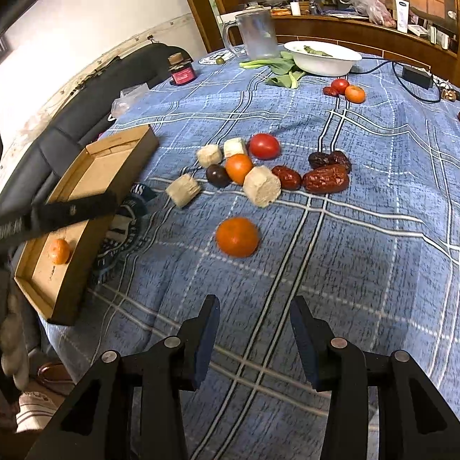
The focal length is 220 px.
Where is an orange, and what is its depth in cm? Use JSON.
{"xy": [237, 234], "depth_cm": 16.8}
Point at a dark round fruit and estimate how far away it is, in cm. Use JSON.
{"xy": [216, 174], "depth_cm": 21.1}
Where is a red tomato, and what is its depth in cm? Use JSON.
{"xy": [265, 147], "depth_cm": 21.5}
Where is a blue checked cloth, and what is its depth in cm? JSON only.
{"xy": [422, 259], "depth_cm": 14.2}
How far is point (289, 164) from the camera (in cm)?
22.1
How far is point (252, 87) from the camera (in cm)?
31.6
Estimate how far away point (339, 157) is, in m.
0.192
